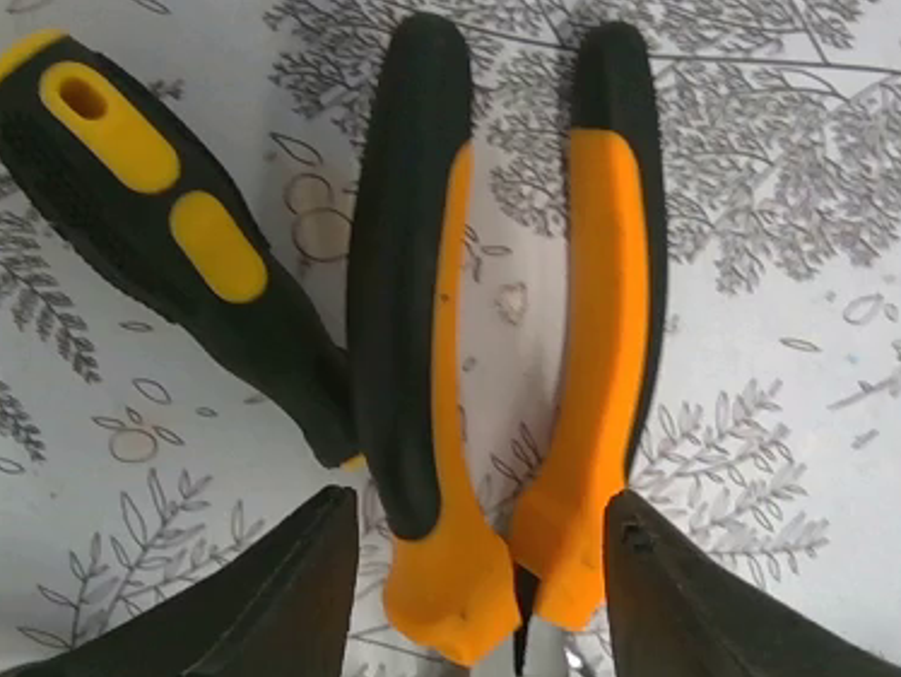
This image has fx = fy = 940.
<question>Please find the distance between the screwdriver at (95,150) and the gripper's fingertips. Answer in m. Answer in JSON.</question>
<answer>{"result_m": 0.08}</answer>
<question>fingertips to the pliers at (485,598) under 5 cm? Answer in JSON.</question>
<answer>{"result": true}</answer>
